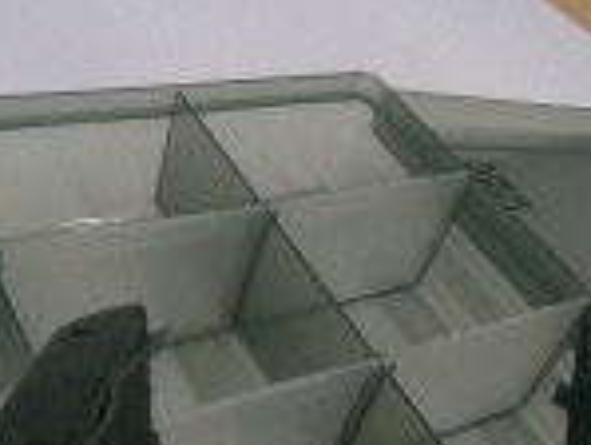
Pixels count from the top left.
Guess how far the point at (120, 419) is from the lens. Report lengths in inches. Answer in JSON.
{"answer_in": 3.1}

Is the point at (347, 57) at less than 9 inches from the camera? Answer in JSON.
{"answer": false}

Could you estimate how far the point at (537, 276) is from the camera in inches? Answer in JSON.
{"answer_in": 8.5}

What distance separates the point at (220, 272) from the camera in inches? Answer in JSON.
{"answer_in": 8.0}

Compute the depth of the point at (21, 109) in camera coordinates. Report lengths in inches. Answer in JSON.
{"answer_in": 8.1}

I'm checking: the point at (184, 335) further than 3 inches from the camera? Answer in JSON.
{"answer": true}

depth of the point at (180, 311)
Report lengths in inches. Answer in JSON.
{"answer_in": 8.2}

